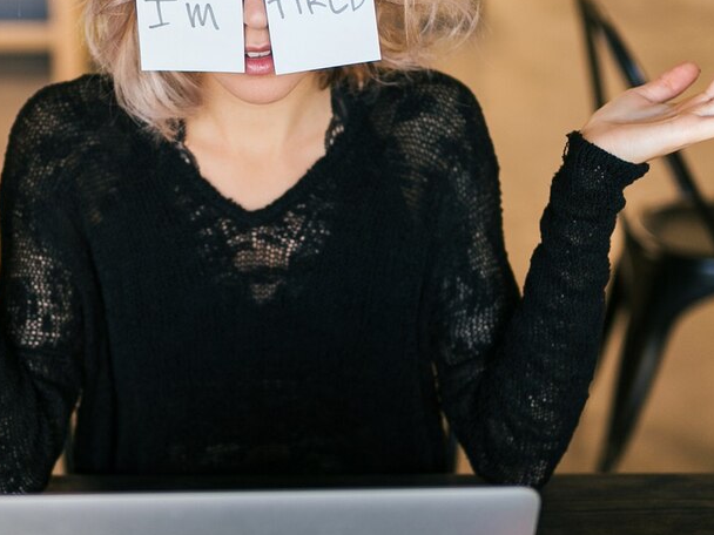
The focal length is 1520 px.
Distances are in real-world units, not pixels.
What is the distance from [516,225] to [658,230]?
1155 mm

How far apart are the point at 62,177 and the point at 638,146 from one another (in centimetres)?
54

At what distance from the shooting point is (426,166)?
1.49 m

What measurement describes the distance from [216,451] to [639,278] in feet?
3.79

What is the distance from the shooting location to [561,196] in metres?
1.28

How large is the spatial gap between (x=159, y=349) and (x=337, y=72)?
0.32 m

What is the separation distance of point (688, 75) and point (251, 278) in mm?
445

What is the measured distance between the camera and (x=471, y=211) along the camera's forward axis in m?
1.48

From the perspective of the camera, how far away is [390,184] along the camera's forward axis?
1479 mm

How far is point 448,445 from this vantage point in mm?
1646

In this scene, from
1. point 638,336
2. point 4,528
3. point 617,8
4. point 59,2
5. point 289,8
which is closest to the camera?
point 4,528

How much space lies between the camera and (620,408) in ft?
8.08

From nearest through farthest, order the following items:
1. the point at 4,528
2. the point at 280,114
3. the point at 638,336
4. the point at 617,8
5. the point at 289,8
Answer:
the point at 4,528 < the point at 289,8 < the point at 280,114 < the point at 638,336 < the point at 617,8

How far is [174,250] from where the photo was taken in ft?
4.75

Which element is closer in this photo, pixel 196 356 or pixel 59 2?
pixel 196 356

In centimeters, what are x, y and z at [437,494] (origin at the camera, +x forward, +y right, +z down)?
(86, 5, 13)

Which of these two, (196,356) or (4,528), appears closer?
(4,528)

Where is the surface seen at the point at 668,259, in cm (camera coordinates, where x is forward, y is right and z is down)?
(242, 48, -1)

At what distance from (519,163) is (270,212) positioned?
2.62 m

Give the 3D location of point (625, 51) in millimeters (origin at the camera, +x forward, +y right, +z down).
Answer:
(2270, 388, -315)

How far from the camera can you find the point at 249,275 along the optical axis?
1.46 meters

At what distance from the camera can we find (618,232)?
11.8 feet
